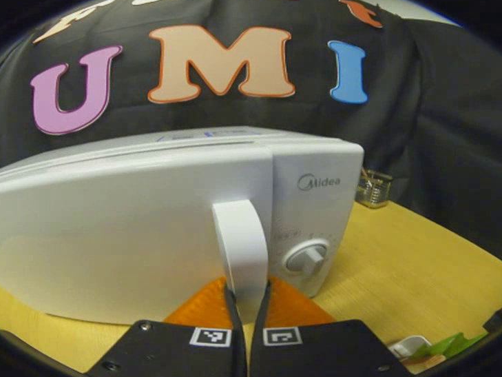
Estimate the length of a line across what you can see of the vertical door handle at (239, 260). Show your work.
True span ≈ 2.3 cm
Endpoints: (224, 263), (267, 255)
Span in pixels = √((267 − 224)² + (263 − 255)²) = 44 px
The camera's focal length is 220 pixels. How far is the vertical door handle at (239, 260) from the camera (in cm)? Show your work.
Distance from the camera = focal length × true span / span in pixels = 220 × 2.3 / 44 = 11.5 cm
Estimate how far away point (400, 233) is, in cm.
37.1
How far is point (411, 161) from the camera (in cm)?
68.7
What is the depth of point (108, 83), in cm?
36.2
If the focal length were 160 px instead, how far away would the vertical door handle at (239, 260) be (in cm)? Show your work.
Distance from the camera = focal length × true span / span in pixels = 160 × 2.3 / 44 = 8.4 cm
